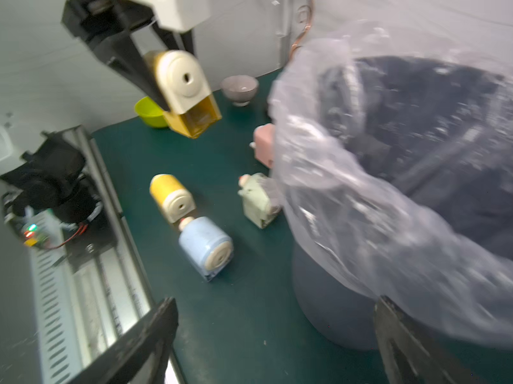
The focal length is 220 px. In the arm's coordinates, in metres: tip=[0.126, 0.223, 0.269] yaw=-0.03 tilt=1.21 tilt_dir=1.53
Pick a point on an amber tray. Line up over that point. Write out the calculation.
Amber tray: at (199, 119)
Spot straight below the gripper: (265, 372)
Error right in the image ≈ -0.092 m
Error up in the image ≈ 0.208 m
Image right, in the arm's axes = (cos(yaw), sin(yaw)) = (cos(-0.03), sin(-0.03)) = (1.000, -0.030)
Image up, in the arm's axes = (-sin(yaw), cos(yaw)) = (0.030, 1.000)
Move = error right × image right + error up × image up = -0.092 × (1.000, -0.030) + 0.208 × (0.030, 1.000) = (-0.086, 0.211) m
Target = tip + move = (0.126, 0.223) + (-0.086, 0.211) = (0.040, 0.434) m
Length of the move = √((-0.086)² + 0.211²) = 0.228 m
Already lined up (within 0.02 m)? 0.228 ≥ 0.02, so no
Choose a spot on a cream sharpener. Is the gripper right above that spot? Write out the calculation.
Cream sharpener: at (184, 81)
Spot straight below the gripper: (265, 372)
Error right in the image ≈ -0.094 m
Error up in the image ≈ 0.194 m
Image right, in the arm's axes = (cos(yaw), sin(yaw)) = (cos(-0.03), sin(-0.03)) = (1.000, -0.030)
Image up, in the arm's axes = (-sin(yaw), cos(yaw)) = (0.030, 1.000)
Move = error right × image right + error up × image up = -0.094 × (1.000, -0.030) + 0.194 × (0.030, 1.000) = (-0.088, 0.197) m
Target = tip + move = (0.126, 0.223) + (-0.088, 0.197) = (0.038, 0.420) m
Length of the move = √((-0.088)² + 0.197²) = 0.216 m
Lined up (within 0.02 m)? 0.216 ≥ 0.02, so no
